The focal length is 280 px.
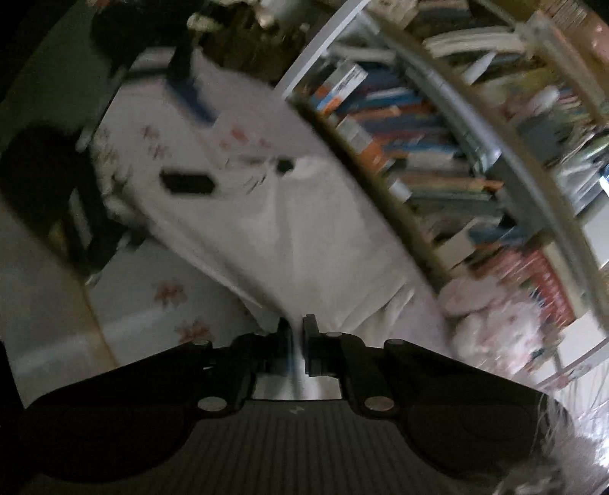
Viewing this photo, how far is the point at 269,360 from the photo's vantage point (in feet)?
0.31

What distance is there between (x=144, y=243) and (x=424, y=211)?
0.56m

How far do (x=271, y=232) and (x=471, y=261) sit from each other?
458 millimetres

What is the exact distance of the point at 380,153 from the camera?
1.866 ft

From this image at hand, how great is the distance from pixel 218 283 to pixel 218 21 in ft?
2.58

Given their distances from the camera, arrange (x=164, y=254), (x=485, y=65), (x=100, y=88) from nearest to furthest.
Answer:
(x=100, y=88) → (x=164, y=254) → (x=485, y=65)

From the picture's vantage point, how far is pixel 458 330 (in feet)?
1.38

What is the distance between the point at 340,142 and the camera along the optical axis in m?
0.60

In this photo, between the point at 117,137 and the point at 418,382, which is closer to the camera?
the point at 418,382

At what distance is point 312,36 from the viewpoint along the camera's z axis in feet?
2.01

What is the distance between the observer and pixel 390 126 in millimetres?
583

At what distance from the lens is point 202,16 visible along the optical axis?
0.56 metres

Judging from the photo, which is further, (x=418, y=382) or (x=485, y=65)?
(x=485, y=65)

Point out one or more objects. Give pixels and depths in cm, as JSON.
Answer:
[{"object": "shirt", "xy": [289, 244], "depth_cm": 27.5}]

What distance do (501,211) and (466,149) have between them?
0.495 feet

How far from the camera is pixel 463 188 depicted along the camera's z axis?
0.52 meters

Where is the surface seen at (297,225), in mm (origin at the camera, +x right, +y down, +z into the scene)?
(3, -30, 303)

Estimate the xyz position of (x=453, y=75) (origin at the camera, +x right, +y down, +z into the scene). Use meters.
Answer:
(0.305, -0.343, 0.403)
